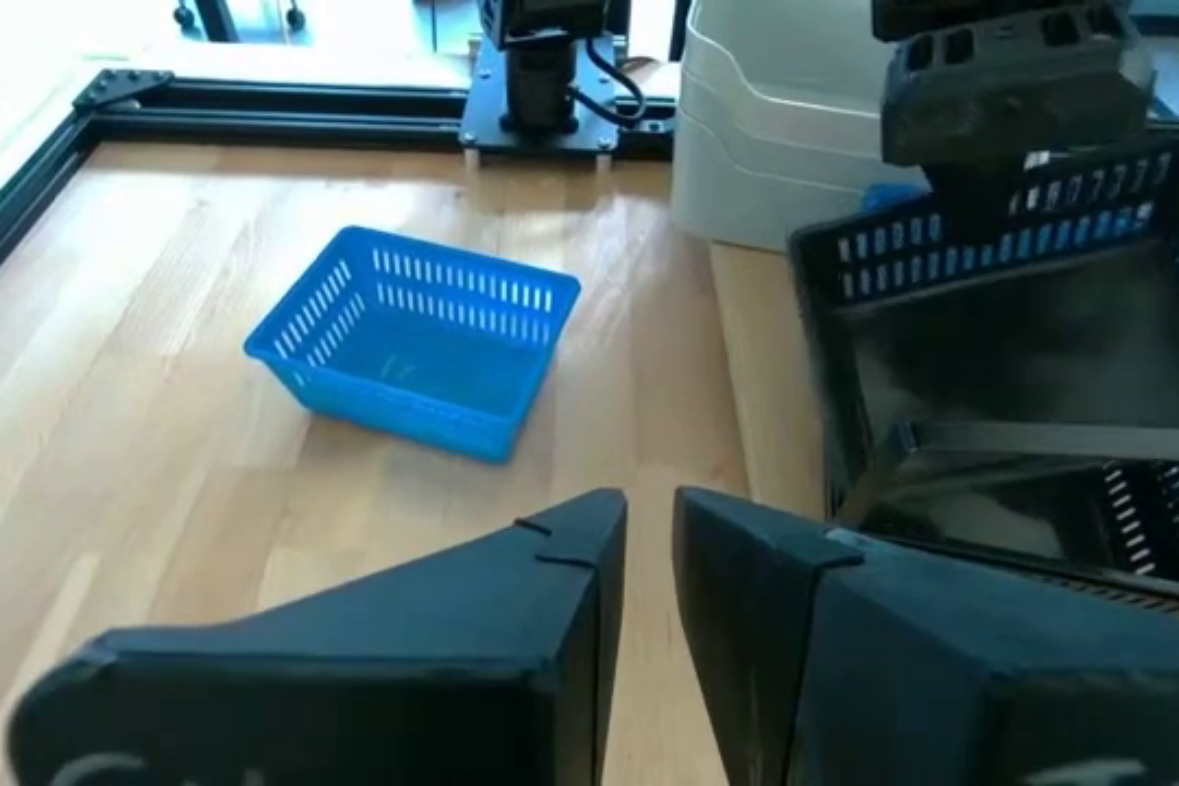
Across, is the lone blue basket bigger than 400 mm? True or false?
false
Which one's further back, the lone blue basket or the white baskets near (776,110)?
the lone blue basket
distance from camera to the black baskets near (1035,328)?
350 mm
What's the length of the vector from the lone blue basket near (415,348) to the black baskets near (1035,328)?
356 mm
